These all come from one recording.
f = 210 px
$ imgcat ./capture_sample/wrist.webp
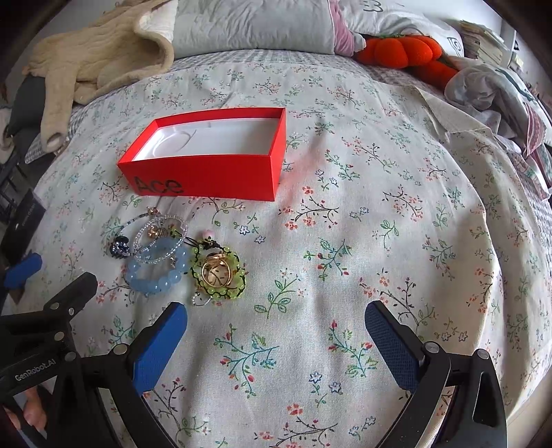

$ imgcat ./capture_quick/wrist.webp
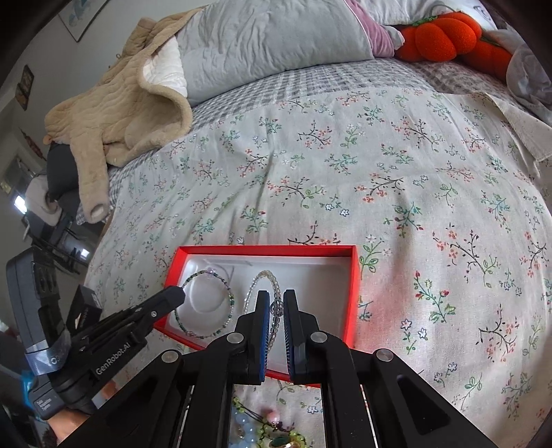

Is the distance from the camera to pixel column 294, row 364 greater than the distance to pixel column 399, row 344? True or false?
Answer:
false
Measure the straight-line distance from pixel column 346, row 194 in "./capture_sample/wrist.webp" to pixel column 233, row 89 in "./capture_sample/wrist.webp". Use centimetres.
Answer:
It's about 35.0cm.
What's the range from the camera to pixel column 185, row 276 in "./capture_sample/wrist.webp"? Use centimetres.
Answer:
It's about 17.1cm away.
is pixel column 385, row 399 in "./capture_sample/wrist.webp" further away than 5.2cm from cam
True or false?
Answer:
true
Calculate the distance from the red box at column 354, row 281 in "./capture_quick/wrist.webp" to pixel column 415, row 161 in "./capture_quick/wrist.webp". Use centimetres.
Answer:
approx 21.1cm
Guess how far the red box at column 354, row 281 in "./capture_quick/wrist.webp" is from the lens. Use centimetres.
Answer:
It's 12.7cm away.
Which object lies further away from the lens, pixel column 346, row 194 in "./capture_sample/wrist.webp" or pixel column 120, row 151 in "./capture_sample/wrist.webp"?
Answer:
Pixel column 120, row 151 in "./capture_sample/wrist.webp" is deeper.
